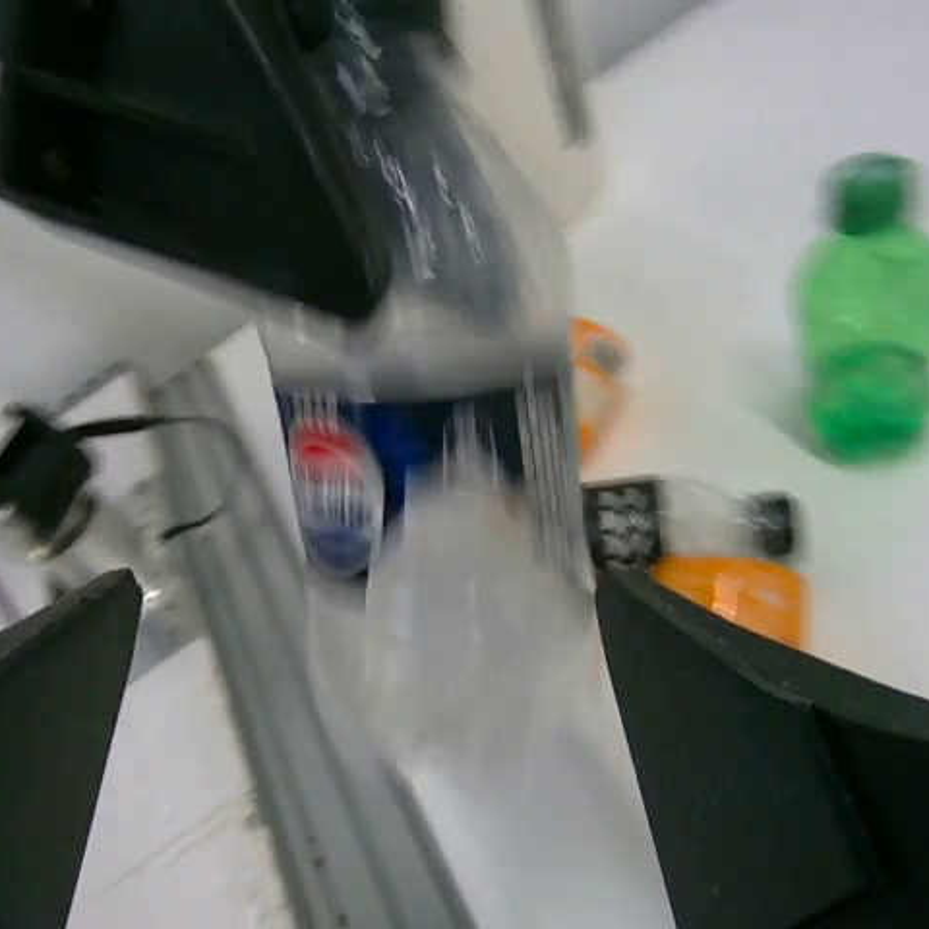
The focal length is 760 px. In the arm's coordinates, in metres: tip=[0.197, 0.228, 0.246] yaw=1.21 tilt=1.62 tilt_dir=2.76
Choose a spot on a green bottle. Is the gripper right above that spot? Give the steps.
Green bottle: pixel (869, 320)
Where the gripper would land: (638, 919)
Offset right in the picture ≈ 0.170 m
Offset up in the picture ≈ 0.191 m
Picture right, in the arm's axes = (cos(yaw), sin(yaw)) = (cos(1.21), sin(1.21)) = (0.353, 0.936)
Picture up, in the arm's axes = (-sin(yaw), cos(yaw)) = (-0.936, 0.353)
Move = offset right × picture right + offset up × picture up = 0.170 × (0.353, 0.936) + 0.191 × (-0.936, 0.353) = (-0.119, 0.227) m
Target = tip + move = (0.197, 0.228) + (-0.119, 0.227) = (0.078, 0.455) m
Length of the move = √((-0.119)² + 0.227²) = 0.256 m
Lined up (within 0.02 m)? 0.256 ≥ 0.02, so no
